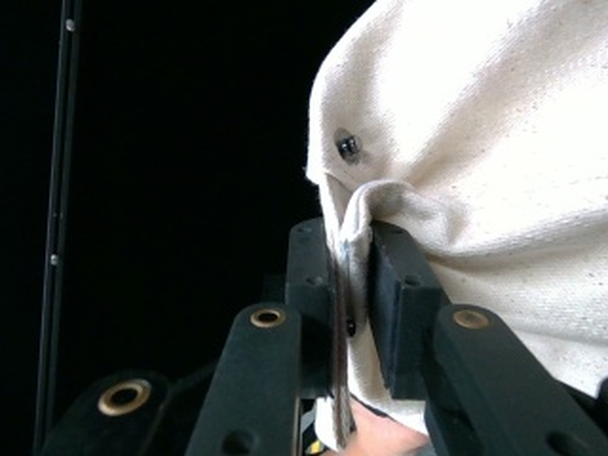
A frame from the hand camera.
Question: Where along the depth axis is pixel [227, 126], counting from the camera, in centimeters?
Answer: approximately 117.3 cm

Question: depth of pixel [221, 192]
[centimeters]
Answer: approximately 119.6 cm

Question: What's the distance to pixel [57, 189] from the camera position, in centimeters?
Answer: approximately 99.0 cm

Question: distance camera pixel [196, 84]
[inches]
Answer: approximately 43.9 in

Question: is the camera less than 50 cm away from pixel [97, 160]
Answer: nope

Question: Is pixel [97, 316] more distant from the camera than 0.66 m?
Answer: yep

